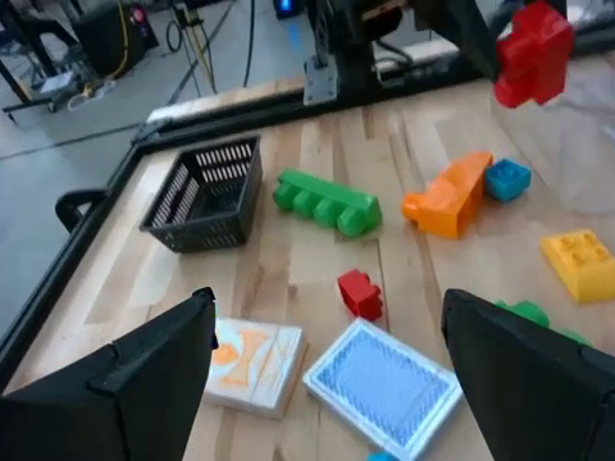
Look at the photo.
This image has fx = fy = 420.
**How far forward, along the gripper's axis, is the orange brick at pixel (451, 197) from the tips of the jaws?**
0.263 meters or so.

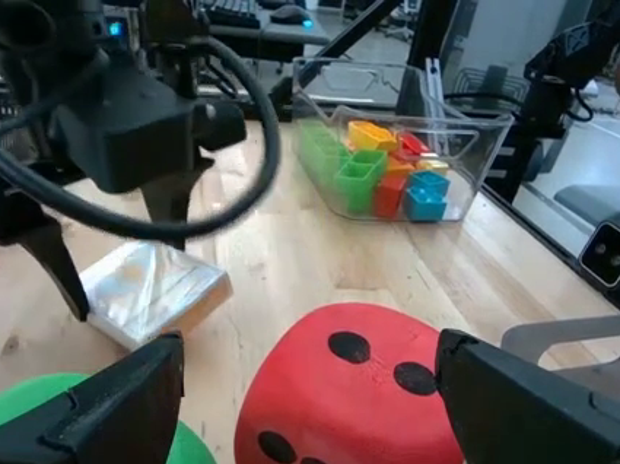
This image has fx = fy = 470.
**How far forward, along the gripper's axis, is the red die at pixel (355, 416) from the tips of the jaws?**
0.037 meters or so.

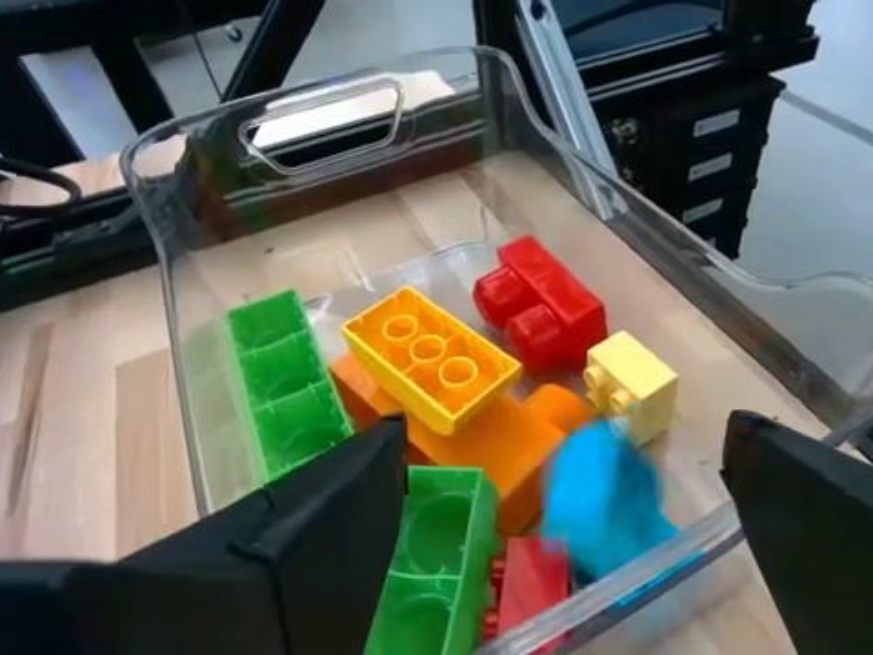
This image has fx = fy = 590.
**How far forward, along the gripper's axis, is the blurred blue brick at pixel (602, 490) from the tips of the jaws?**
0.055 meters or so.

